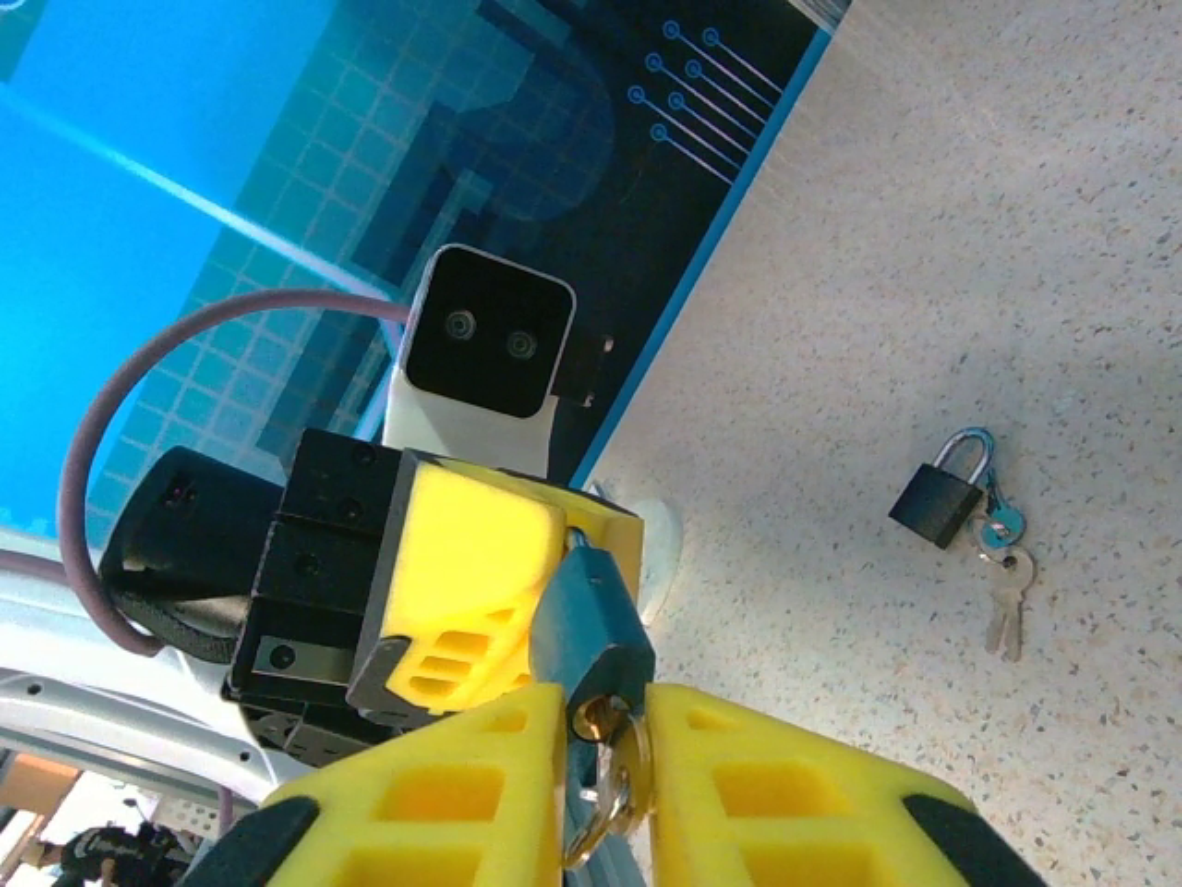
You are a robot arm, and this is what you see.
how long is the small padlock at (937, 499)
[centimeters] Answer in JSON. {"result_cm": 5.1}
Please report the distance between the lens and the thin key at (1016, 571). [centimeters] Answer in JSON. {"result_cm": 25.7}
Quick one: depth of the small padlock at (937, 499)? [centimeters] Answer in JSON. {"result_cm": 29.2}
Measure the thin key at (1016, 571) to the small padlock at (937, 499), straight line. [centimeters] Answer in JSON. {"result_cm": 4.4}
